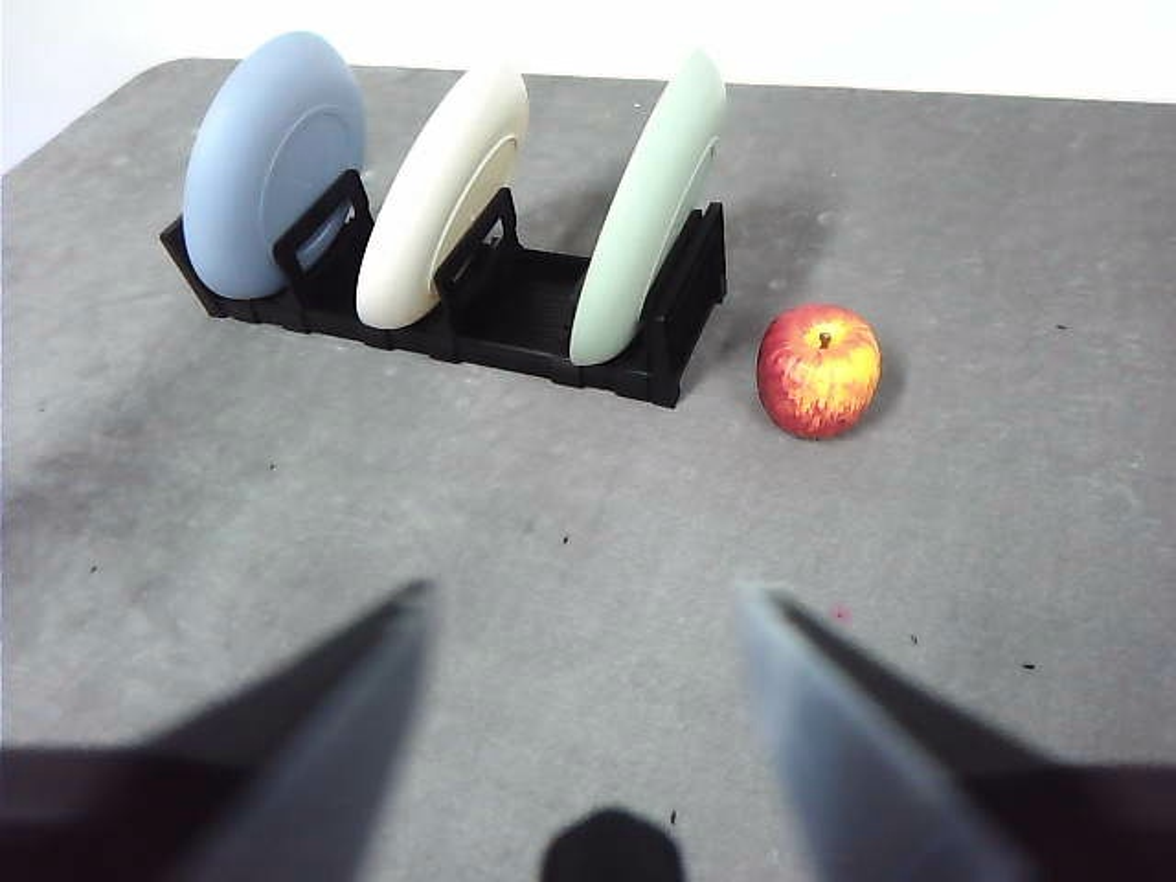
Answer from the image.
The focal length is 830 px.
how wide the apple is? 67 millimeters.
Give me a length estimate for the plate at (283, 127). 177 millimeters.
What depth would a depth sensor at the camera report for the apple? 460 millimeters.
Give me the direct distance from the plate at (283, 127) to the apple at (818, 366). 368 millimeters.
